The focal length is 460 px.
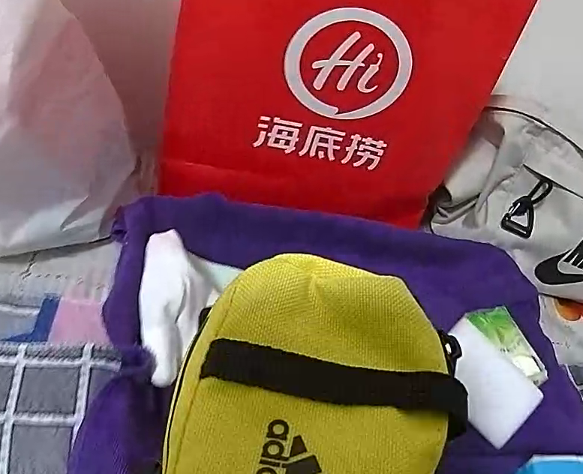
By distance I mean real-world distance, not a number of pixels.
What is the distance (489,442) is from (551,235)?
22.7 centimetres

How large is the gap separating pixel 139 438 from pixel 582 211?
427mm

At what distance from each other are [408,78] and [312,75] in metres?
0.066

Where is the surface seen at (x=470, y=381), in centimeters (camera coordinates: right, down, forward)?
(11.9, 9.0, 27.6)

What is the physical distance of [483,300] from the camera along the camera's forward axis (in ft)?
1.240

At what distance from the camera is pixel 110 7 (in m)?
0.335

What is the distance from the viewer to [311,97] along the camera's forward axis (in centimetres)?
31.0

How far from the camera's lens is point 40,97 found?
0.695ft

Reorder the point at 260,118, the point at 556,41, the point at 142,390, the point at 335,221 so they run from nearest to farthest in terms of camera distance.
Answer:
1. the point at 142,390
2. the point at 260,118
3. the point at 335,221
4. the point at 556,41

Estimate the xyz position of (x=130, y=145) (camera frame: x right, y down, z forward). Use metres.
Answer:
(-0.120, -0.074, 0.333)

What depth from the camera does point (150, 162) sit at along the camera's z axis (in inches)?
14.50

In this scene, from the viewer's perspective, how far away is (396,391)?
97mm

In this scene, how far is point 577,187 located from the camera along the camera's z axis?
1.250 feet

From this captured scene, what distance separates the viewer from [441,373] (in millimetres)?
100

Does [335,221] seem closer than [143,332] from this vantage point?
No

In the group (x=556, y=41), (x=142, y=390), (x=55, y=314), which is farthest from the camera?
(x=556, y=41)

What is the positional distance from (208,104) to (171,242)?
0.343 ft

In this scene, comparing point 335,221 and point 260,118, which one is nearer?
point 260,118

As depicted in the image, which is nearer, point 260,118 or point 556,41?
point 260,118

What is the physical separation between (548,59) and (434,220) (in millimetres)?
235

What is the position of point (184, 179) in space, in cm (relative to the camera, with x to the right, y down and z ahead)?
(-8.1, -4.6, 35.0)

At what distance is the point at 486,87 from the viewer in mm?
314

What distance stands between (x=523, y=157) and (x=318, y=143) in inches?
7.66
